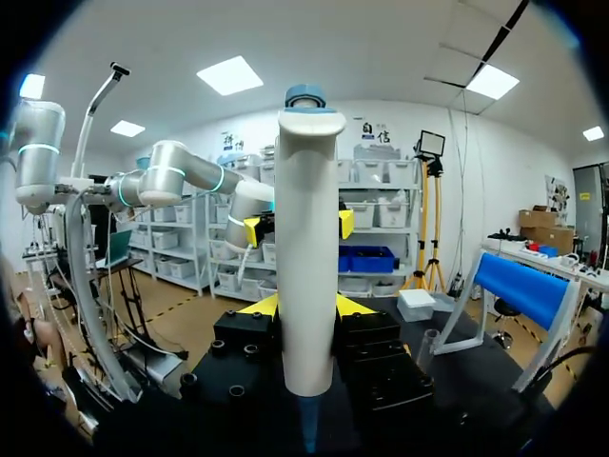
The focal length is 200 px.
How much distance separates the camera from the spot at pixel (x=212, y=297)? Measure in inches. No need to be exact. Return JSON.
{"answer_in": 89}
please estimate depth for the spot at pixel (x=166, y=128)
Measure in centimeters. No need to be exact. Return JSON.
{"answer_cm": 266}
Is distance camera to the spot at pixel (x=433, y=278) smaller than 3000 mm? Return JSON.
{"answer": true}
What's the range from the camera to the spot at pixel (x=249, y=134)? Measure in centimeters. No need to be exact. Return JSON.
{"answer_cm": 263}
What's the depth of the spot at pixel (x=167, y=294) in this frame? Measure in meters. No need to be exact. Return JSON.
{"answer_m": 2.14}
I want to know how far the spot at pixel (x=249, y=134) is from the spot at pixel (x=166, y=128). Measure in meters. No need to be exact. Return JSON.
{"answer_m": 1.78}
